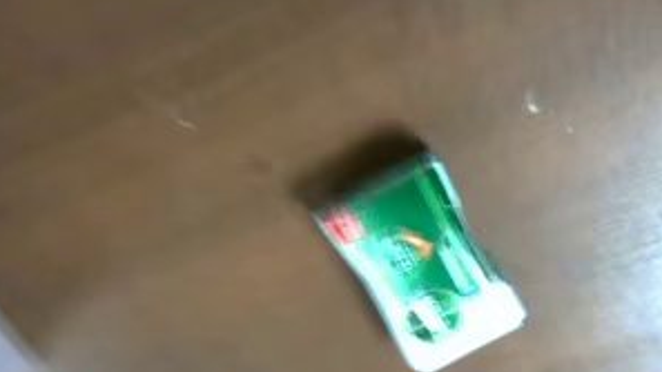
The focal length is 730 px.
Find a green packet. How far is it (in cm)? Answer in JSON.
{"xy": [395, 226], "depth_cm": 30.4}
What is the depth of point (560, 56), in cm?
31.0
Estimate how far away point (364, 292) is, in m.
0.347
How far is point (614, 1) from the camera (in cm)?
30.2
